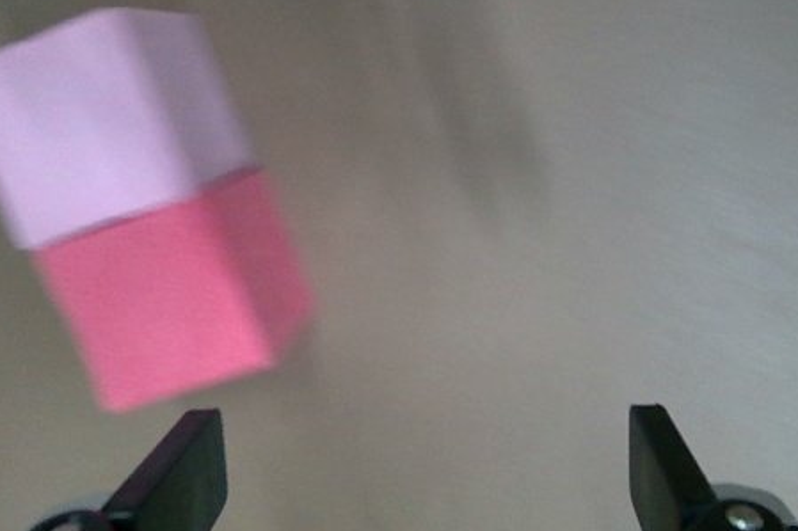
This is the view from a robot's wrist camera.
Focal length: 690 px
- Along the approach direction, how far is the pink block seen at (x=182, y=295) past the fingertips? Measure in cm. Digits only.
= 5.8
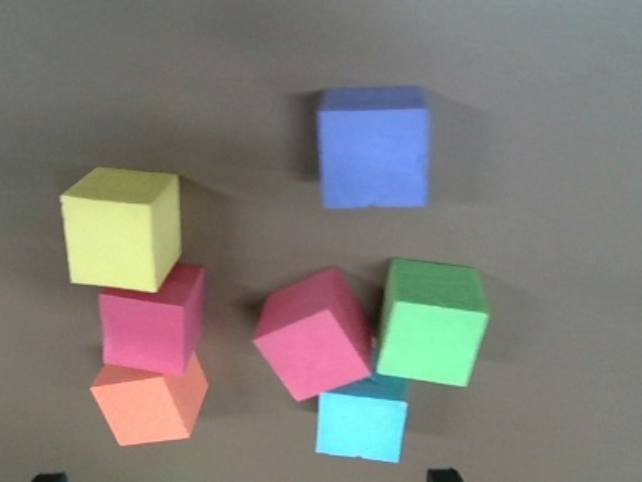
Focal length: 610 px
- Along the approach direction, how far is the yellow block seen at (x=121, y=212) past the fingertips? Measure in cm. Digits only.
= 22.1
